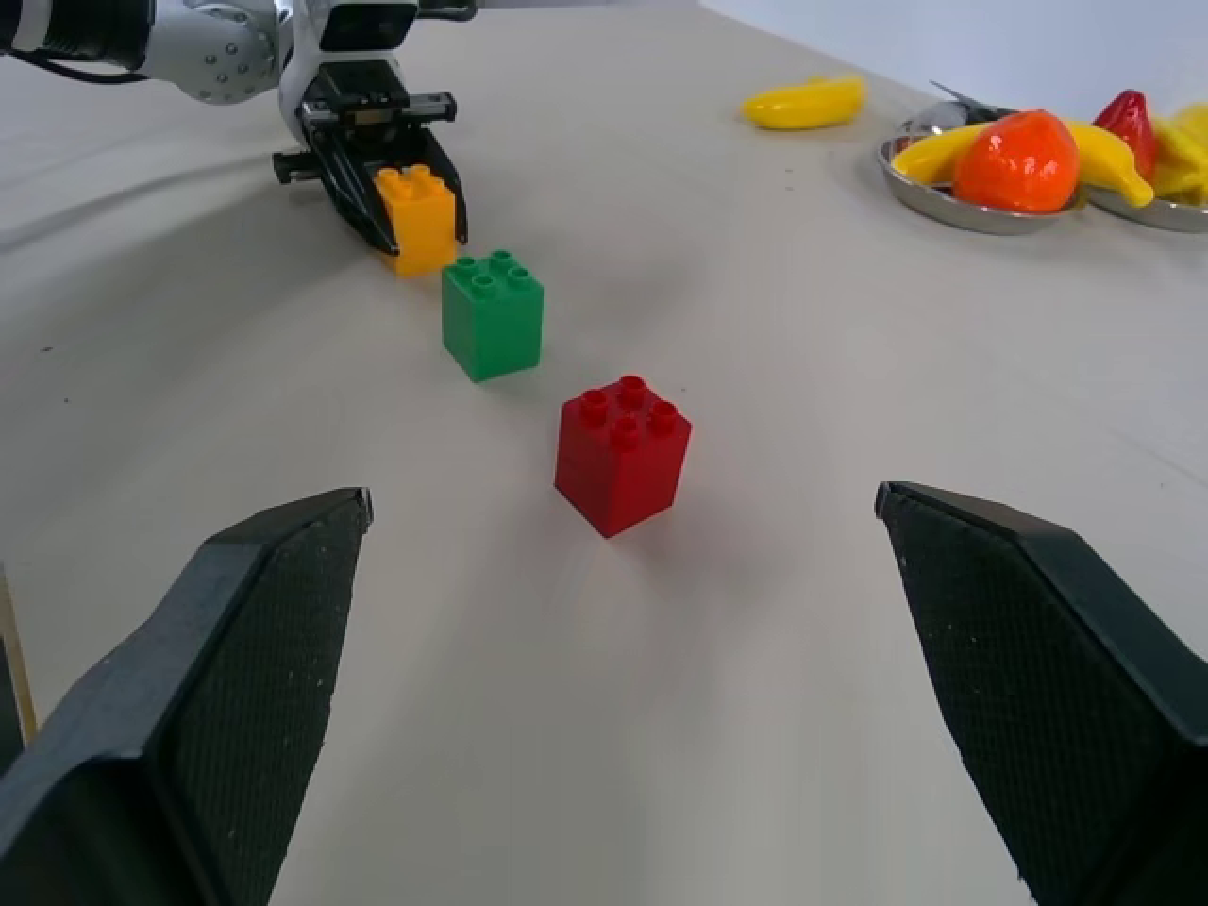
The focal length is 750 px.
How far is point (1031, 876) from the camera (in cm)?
7.0
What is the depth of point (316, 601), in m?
0.083
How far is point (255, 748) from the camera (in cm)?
6.7
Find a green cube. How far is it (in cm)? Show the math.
Position in the image: (493, 302)
Edge pixels: (492, 255), (492, 376)
Size in the image = 376 − 255 = 121 px
True size ≈ 4.9 cm
Distance = focal length × true size / size in the image = 750 × 4.9 / 121 = 30.4 cm
